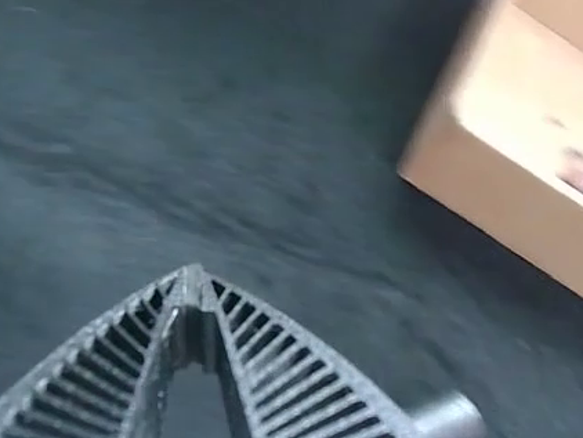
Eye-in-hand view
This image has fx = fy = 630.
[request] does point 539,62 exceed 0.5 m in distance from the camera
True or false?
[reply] False
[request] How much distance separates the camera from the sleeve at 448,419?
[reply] The depth is 0.195 m.
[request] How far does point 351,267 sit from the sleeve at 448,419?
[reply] Best guess: 0.054 m.
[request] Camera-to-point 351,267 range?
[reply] Roughly 0.211 m from the viewpoint.
